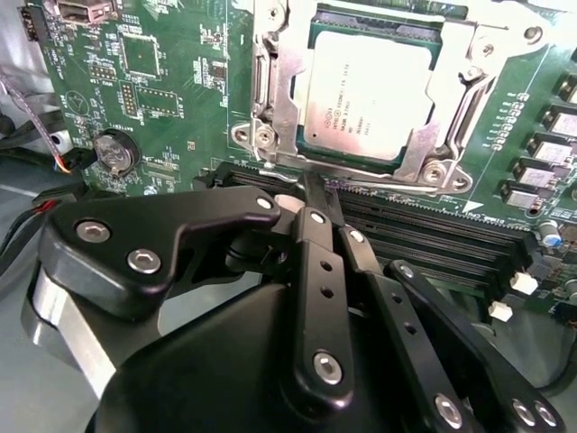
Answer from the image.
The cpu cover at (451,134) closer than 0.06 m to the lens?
nope
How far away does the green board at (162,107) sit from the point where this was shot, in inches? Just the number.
6
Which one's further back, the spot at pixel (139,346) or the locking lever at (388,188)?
locking lever at (388,188)
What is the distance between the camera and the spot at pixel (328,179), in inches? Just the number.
6
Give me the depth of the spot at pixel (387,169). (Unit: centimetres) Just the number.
14
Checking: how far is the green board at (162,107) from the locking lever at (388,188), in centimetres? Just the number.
11
